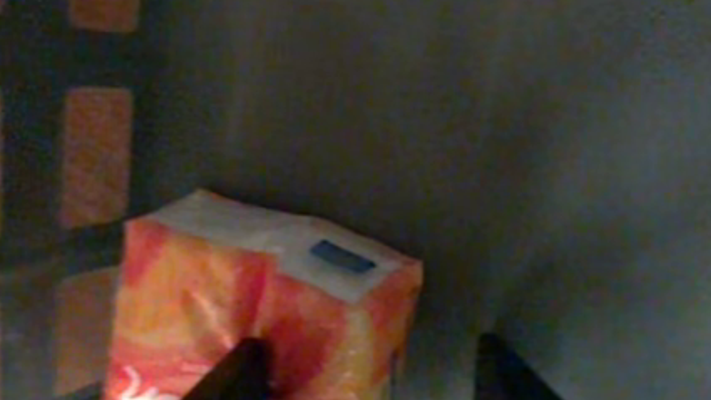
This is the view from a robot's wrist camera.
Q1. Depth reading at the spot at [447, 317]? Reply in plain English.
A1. Roughly 4.0 in from the viewpoint.

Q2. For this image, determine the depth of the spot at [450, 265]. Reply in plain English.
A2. Roughly 3.9 in from the viewpoint.

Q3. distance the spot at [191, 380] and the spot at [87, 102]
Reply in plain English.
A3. approx 2.0 in

